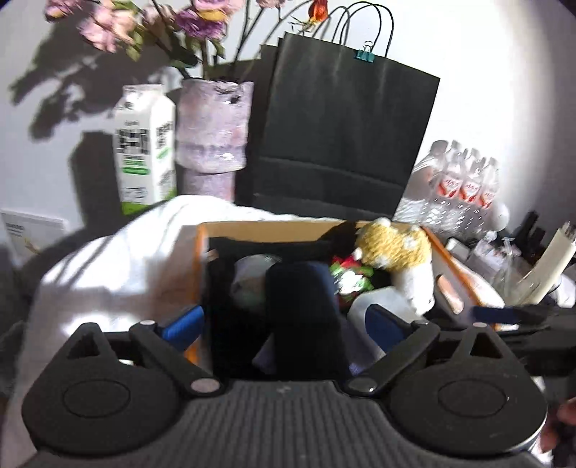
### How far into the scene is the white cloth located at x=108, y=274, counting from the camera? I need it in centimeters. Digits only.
23.9

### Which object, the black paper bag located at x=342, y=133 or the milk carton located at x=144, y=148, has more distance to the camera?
black paper bag

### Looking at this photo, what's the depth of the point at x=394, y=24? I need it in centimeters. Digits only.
33.7

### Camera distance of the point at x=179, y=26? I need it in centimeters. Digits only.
21.3

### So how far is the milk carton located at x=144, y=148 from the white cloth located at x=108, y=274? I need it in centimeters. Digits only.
18.9

